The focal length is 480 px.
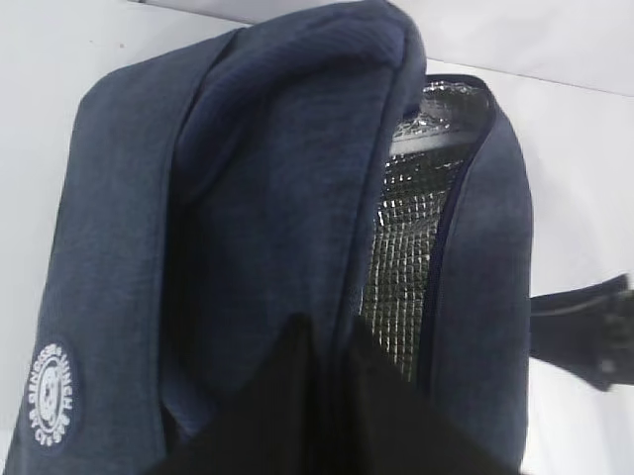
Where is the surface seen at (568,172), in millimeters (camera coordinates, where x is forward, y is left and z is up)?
(433, -221, 42)

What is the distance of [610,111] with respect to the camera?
18.31 inches

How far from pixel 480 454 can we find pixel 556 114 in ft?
1.411

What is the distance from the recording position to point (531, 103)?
0.413 meters

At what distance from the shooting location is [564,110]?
1.417 feet

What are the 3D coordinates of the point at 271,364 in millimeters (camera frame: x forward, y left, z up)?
(82, 8, -25)

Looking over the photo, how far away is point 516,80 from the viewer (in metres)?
0.407

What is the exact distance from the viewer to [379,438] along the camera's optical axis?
0.213ft

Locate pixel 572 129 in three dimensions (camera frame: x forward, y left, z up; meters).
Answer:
(0.437, -0.226, 0.081)

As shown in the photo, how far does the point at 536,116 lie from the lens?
1.364ft

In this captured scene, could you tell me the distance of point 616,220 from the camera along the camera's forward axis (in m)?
0.464

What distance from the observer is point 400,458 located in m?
0.061

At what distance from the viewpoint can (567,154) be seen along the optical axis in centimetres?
43.3
